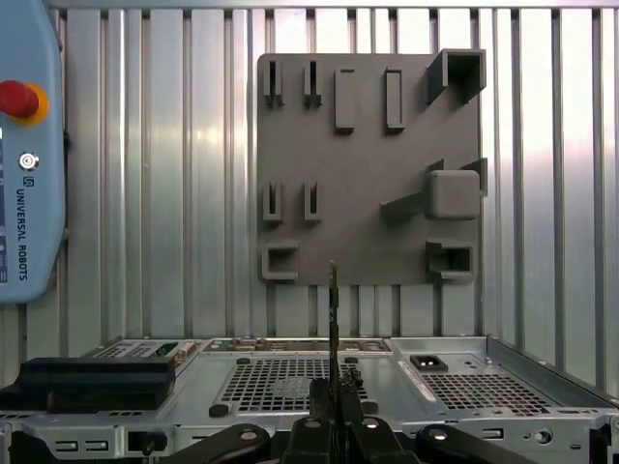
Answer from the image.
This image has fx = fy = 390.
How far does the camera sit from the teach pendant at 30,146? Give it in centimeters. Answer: The depth is 32.7cm.
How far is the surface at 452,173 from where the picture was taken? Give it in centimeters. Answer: Maybe 22.2cm.
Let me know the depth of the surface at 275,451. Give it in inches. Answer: The surface at 275,451 sits about 4.3in away.
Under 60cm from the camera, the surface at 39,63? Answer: Yes.
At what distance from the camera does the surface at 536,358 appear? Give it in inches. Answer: Its depth is about 11.3in.
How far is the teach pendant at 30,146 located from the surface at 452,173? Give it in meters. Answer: Roughly 0.342m in a straight line.
